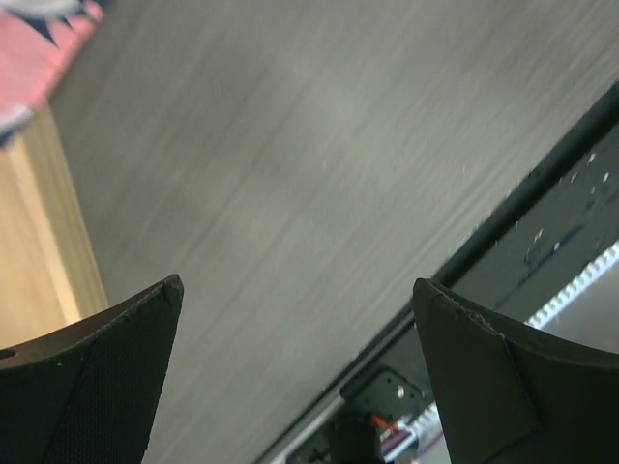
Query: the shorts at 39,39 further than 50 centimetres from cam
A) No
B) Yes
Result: A
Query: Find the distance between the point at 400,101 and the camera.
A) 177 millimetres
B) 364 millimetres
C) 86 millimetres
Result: B
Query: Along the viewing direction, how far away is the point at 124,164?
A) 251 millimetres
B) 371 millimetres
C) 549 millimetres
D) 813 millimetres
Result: B
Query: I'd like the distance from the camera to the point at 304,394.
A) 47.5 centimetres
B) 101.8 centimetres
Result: A
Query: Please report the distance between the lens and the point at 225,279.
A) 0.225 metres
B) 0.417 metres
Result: B
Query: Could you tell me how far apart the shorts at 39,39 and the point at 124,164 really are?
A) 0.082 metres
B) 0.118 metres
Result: B
